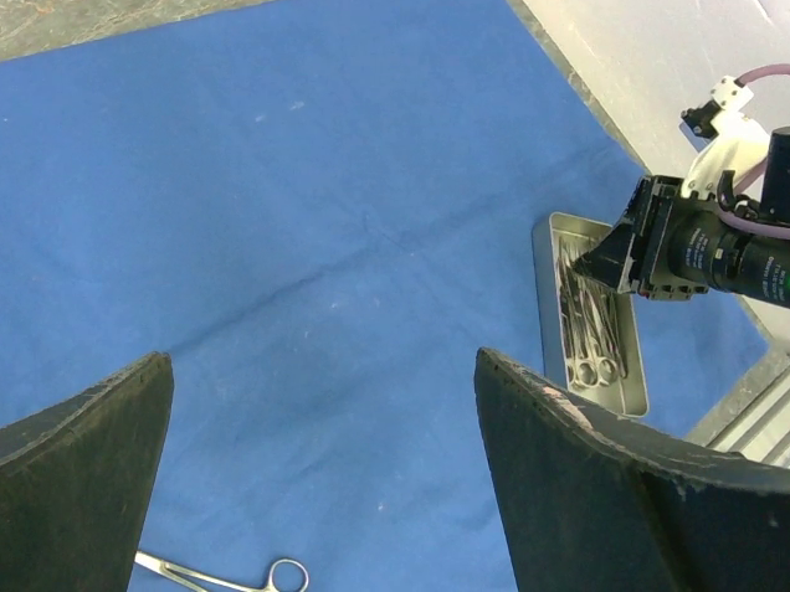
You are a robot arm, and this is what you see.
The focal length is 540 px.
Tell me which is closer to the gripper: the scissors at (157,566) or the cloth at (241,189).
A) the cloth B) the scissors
B
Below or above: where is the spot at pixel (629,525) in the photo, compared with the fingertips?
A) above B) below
B
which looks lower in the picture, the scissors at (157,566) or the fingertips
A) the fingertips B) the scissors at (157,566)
B
